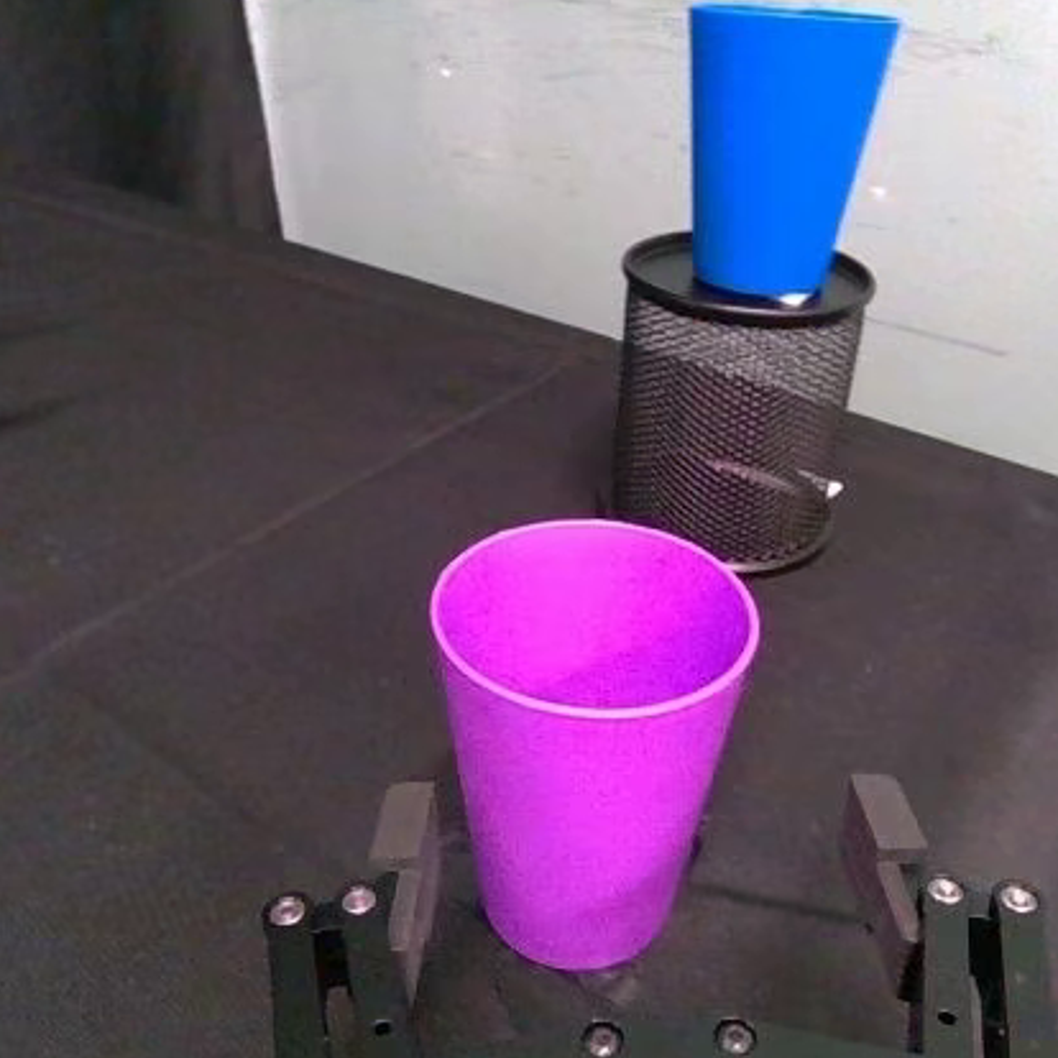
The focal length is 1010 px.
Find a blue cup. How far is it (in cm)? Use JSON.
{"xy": [788, 77], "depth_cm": 28.3}
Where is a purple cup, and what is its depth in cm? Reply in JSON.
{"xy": [596, 640], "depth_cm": 23.5}
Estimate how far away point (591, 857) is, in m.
0.188
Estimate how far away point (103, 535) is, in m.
0.353
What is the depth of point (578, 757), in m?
0.172
